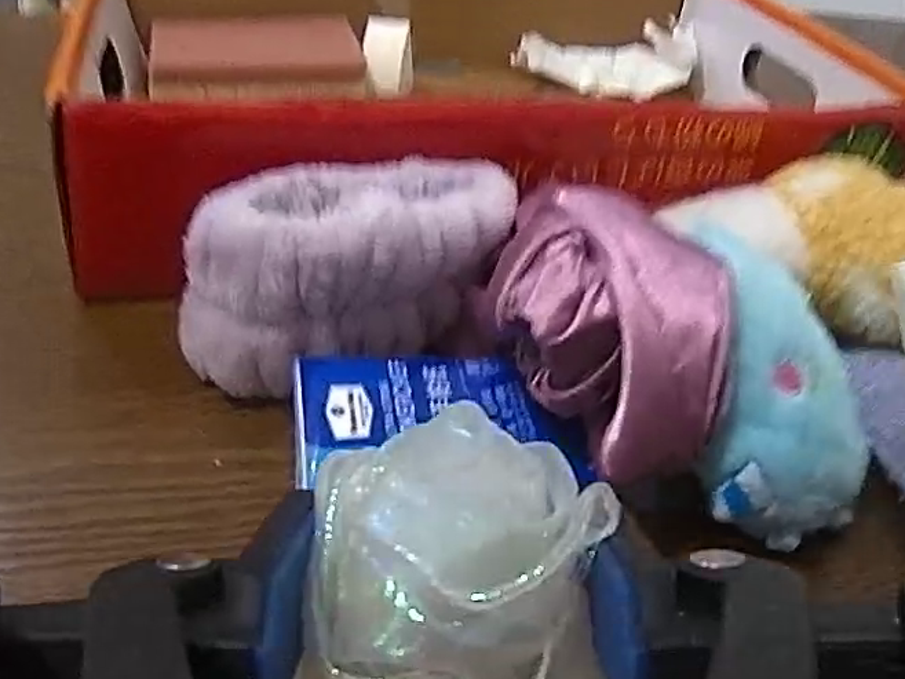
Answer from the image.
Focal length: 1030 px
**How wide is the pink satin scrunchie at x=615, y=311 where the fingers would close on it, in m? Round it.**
It measures about 0.06 meters.

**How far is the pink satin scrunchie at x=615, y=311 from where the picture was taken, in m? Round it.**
0.22 meters from the camera.

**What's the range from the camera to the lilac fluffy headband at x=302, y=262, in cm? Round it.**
Somewhere near 26 centimeters.

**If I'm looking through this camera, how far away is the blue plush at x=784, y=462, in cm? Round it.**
Looks like 22 centimeters.

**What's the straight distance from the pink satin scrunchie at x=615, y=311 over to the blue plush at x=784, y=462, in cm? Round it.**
About 5 centimeters.

